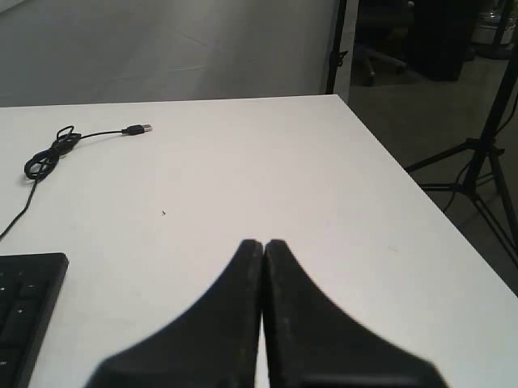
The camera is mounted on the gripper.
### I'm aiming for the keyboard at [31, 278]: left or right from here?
left

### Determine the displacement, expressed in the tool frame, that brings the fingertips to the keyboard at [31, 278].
Left: 6.7in, down: 4.1in, forward: 6.3in.

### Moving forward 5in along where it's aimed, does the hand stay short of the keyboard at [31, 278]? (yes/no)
Yes.

